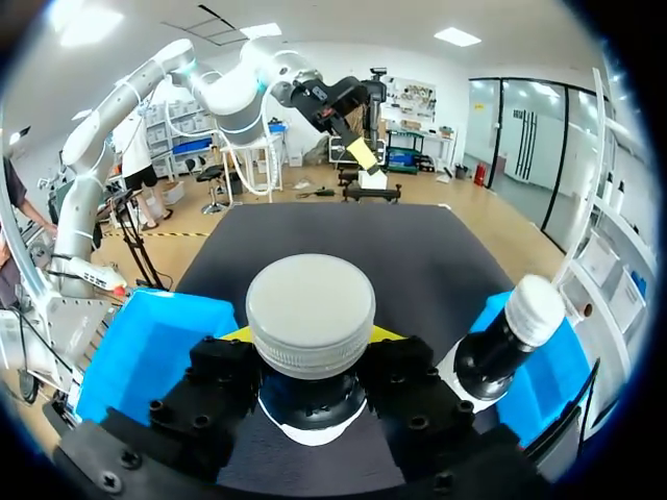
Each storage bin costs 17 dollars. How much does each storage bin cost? 17 dollars.
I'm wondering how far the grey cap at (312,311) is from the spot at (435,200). Close to 307 cm.
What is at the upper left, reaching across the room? It is a white robot arm with a black gripper.
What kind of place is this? A lab or workshop.
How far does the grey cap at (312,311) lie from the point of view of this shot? The depth is 7 cm.
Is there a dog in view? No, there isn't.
